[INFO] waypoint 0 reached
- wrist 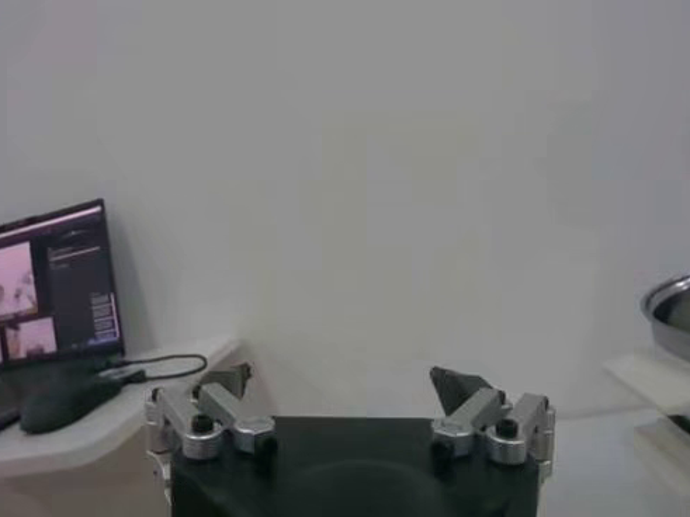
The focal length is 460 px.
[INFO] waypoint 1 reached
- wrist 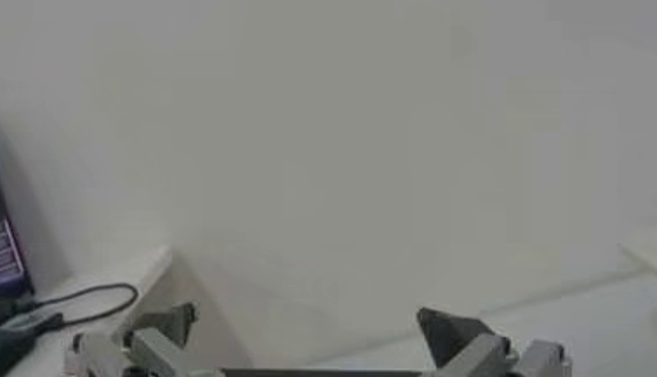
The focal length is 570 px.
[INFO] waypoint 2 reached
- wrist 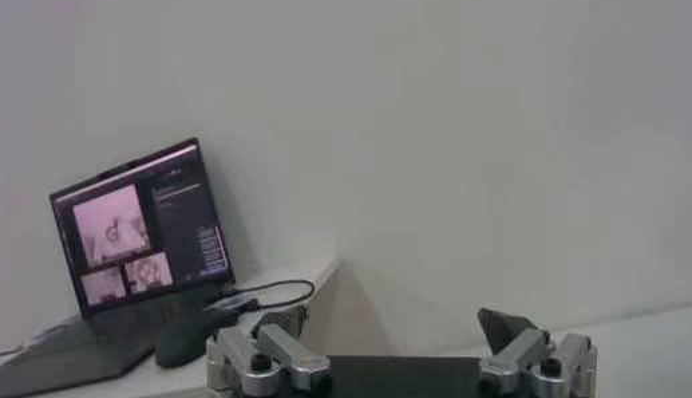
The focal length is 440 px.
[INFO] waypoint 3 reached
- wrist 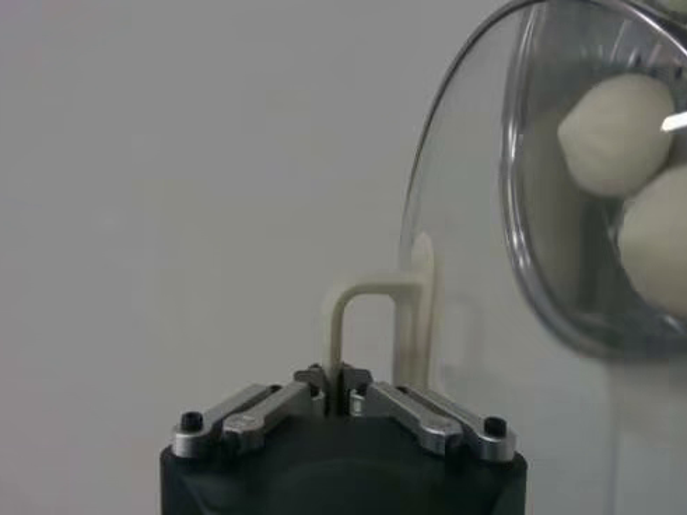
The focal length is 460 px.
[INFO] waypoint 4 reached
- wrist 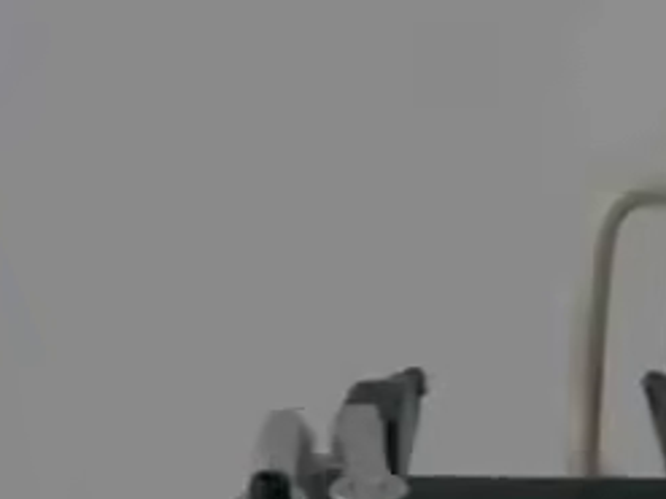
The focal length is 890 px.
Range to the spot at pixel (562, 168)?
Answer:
52.8 centimeters
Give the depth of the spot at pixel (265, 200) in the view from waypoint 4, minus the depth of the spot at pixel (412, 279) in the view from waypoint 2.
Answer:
-14.7 centimeters
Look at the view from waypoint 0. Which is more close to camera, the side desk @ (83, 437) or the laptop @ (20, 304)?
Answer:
the side desk
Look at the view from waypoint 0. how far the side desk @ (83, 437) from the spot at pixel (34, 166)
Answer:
56.3 centimeters
